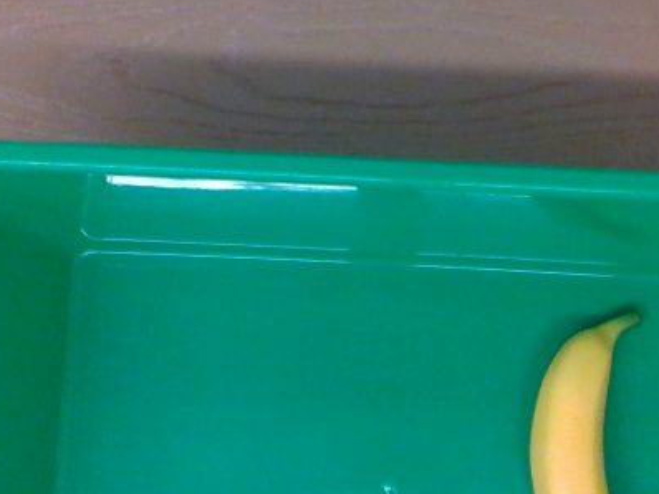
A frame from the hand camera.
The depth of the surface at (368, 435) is 52.3 cm.
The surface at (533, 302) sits 52.6 cm from the camera.
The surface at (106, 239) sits 52.7 cm from the camera.
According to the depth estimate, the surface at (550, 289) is 52.6 cm from the camera.
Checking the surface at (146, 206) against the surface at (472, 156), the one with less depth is the surface at (146, 206).
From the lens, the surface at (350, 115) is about 54.1 cm away.
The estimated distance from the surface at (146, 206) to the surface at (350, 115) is 13.2 cm.
